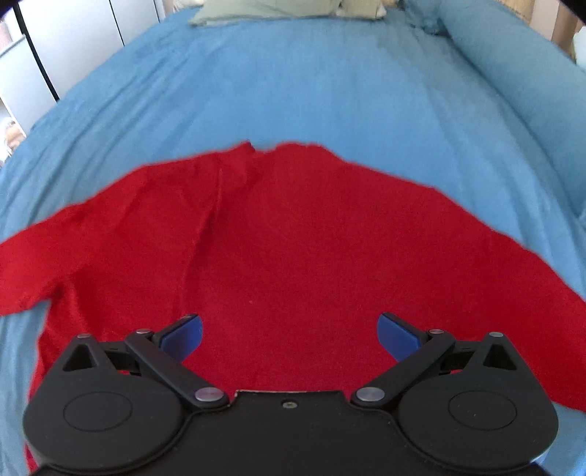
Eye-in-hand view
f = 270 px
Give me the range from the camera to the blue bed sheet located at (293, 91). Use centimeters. ~34.8 cm.
